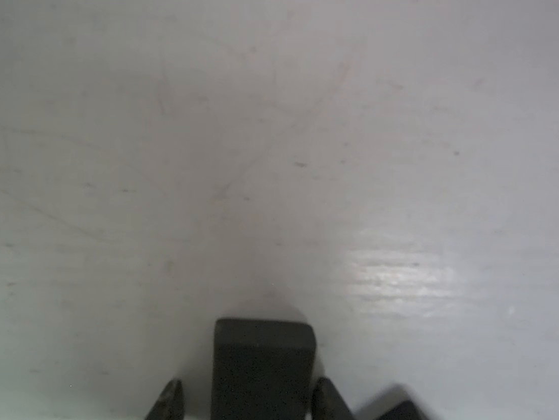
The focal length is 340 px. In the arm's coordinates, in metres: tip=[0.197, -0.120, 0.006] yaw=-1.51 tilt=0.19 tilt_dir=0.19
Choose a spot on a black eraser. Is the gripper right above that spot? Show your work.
Black eraser: pixel (263, 351)
Where the gripper would land: (249, 398)
Error right in the image ≈ 0.003 m
Error up in the image ≈ 0.021 m
Image right, in the arm's axes = (cos(yaw), sin(yaw)) = (cos(-1.51), sin(-1.51)) = (0.061, -0.998)
Image up, in the arm's axes = (-sin(yaw), cos(yaw)) = (0.998, 0.061)
Move = error right * image right + error up * image up = 0.003 * (0.061, -0.998) + 0.021 * (0.998, 0.061) = (0.021, -0.002) m
New position = tip + move = (0.197, -0.120) + (0.021, -0.002) = (0.218, -0.122) m
Length of the move = sqrt(0.021^2 + (-0.002)^2) = 0.021 m
Lined up (within 0.02 m)? 0.021 >= 0.02, so no
